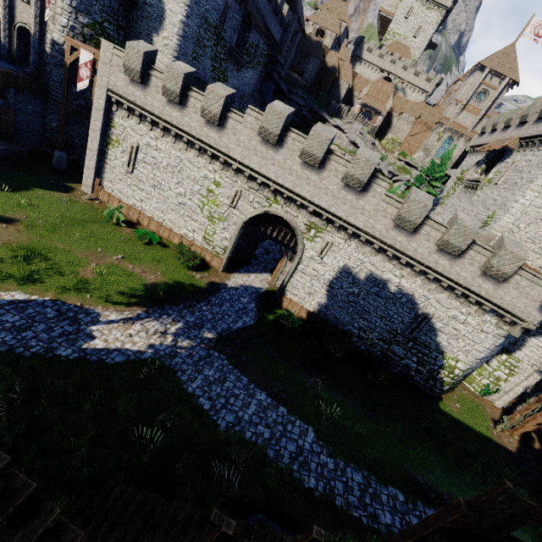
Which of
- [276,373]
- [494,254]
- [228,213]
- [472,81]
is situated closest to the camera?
[276,373]

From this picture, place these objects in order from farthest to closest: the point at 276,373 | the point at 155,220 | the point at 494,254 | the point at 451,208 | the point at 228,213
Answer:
1. the point at 451,208
2. the point at 155,220
3. the point at 228,213
4. the point at 494,254
5. the point at 276,373

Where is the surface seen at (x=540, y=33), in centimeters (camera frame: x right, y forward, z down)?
(4193, 4212, -3693)

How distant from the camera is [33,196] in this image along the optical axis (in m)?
17.7

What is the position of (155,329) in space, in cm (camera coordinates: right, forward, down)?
(-618, 1448, 310)

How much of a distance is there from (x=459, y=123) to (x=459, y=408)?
47.4m

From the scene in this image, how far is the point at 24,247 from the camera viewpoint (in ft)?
49.5

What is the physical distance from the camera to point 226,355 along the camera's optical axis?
15.0m

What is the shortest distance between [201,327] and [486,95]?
5808cm

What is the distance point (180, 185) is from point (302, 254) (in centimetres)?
1058

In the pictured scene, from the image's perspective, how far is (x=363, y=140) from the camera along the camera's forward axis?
49.7 meters

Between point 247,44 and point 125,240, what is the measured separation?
27714mm

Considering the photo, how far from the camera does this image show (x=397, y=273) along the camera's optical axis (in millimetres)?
18500

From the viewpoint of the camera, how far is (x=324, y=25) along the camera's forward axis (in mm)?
51156

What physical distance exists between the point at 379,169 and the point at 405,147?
1231 centimetres

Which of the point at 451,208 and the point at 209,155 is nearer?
the point at 209,155

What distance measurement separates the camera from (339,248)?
18953 millimetres

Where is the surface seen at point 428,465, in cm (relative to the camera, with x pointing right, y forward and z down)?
(781, 1348, 967)

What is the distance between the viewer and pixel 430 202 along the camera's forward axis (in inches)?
627

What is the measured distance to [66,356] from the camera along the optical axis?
11320 millimetres

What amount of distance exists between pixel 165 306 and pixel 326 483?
38.7 ft

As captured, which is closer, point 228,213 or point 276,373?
point 276,373

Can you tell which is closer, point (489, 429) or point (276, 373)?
point (276, 373)
